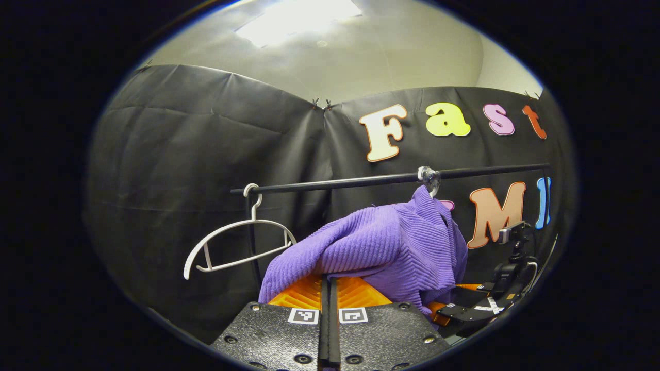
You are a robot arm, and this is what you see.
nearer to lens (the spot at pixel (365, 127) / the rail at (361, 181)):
rail at (361, 181)
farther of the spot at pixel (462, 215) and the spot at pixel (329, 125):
spot at pixel (329, 125)
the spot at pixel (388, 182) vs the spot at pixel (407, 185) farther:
spot at pixel (407, 185)
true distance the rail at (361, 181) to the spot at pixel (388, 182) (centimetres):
5
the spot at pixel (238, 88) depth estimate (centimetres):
53
